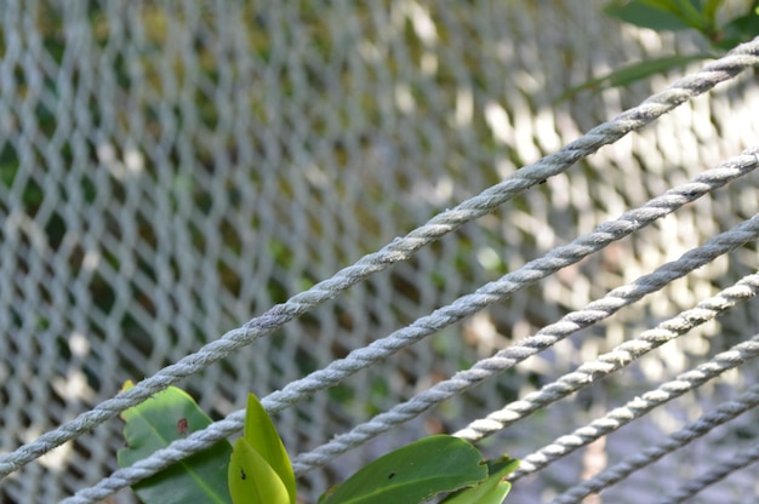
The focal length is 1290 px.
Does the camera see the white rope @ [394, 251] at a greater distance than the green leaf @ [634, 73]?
No

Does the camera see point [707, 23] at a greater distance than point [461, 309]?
Yes

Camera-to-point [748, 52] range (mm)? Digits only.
678

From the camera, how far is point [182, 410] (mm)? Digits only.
753

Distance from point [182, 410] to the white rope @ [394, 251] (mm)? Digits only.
166

